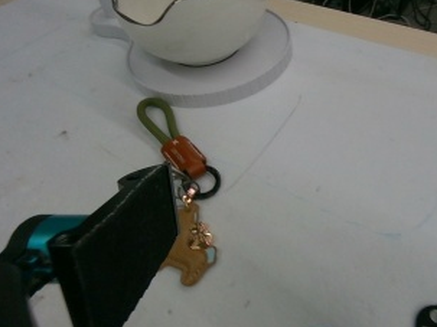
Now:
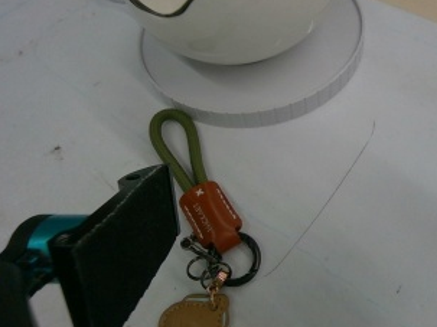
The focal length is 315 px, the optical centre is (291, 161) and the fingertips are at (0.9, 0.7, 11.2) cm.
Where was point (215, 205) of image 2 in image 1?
[187, 149]
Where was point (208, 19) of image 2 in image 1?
[178, 27]
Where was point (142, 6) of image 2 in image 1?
[131, 20]
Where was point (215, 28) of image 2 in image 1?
[182, 31]
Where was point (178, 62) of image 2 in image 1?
[156, 68]
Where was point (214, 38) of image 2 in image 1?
[183, 40]
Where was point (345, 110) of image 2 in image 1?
[279, 90]
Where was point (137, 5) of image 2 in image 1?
[127, 20]
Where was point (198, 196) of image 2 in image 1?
[174, 144]
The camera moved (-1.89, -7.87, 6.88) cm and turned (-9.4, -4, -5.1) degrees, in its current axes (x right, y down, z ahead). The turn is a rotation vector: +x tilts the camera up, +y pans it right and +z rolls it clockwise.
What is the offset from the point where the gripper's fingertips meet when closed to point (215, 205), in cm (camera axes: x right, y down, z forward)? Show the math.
Same point in image 1: (187, 149)
Lens distortion: small
With the camera's turn undone = (187, 149) rotated by (9.4, 4, 5.1) degrees = (213, 89)
Shift in y = 89 - 205 = -116 px
Pixels from centre = 89 - 161 = -72 px
Depth = (focal length * move down - pixels from centre * move ahead) / shift = (315 * (-7.87) - (-72) * 6.88) / (-116) = (-2479.05 - (-495.36)) / (-116) = -1983.69 / (-116) = 17.1 cm
Right of the camera = (x - centre x) * depth / focal length = (215 - 291) * 17.1 / 315 = -4.1 cm
Down from the camera = (y - centre y) * depth / focal length = (205 - 161) * 17.1 / 315 = 2.4 cm
Offset = (right, down, depth) - fingertips = (-4.1, 2.4, 17.1) - (0.9, 0.7, 11.2) = (-5.0, 1.7, 5.9) cm
Between the fingers? no
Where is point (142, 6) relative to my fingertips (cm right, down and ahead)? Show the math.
Same point in image 1: (131, 20)
Lens distortion: small
With the camera's turn undone = (131, 20) rotated by (9.4, 4, 5.1) degrees = (160, -56)
Shift in y = -56 - 6 = -62 px
Pixels from centre = -56 - 161 = -217 px
Depth = (focal length * move down - pixels from centre * move ahead) / shift = (315 * (-7.87) - (-217) * 6.88) / (-62) = (-2479.05 - (-1492.96)) / (-62) = -986.09 / (-62) = 15.9 cm
Right of the camera: about -7.7 cm
Down from the camera: about -8.0 cm
Offset = (right, down, depth) - fingertips = (-7.7, -8.0, 15.9) - (0.9, 0.7, 11.2) = (-8.6, -8.7, 4.7) cm
Between the fingers? no
